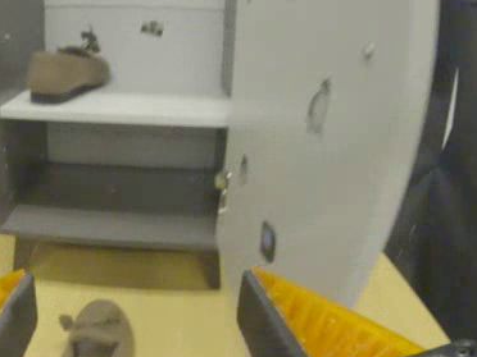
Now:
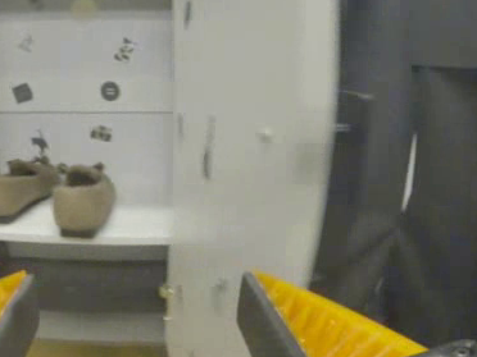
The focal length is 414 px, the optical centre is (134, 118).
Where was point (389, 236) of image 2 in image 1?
[428, 174]
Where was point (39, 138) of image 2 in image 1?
[88, 32]
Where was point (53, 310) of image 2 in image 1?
[92, 209]
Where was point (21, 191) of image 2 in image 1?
[72, 70]
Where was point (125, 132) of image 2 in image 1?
[176, 27]
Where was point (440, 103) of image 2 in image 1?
out of view
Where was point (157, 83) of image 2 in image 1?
out of view
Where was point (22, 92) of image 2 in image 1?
out of view
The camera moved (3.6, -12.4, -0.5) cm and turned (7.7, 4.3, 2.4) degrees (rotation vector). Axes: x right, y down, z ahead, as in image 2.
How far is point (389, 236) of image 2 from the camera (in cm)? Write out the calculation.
Match in image 1: (428, 174)
Lens distortion: too large to triangulate
Depth ≈ 106.0 cm
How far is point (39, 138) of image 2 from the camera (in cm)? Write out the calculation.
Match in image 1: (88, 32)
Lens distortion: too large to triangulate
Depth ≈ 79.8 cm
